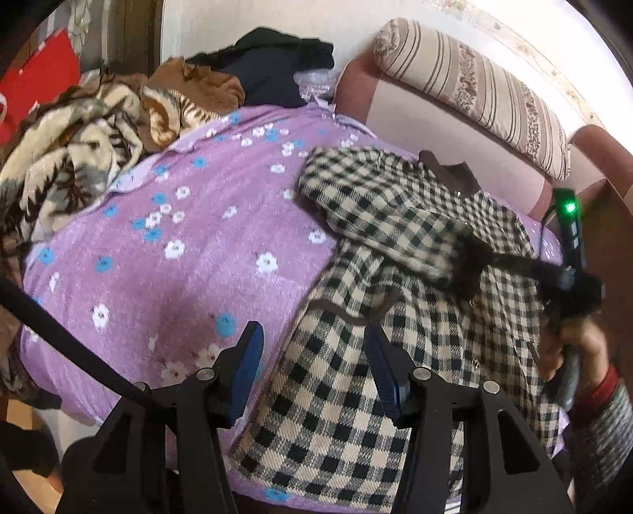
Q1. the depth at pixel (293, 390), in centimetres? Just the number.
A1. 16.6

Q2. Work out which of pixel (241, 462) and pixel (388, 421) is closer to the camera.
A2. pixel (241, 462)

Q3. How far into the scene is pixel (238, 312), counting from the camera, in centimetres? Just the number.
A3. 21.4

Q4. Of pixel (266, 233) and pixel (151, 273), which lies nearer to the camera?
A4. pixel (151, 273)

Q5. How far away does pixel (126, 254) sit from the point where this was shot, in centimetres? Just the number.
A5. 21.4

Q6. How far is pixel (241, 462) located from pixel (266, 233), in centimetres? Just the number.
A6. 23.5

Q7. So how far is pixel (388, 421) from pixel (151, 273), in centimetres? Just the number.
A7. 26.2

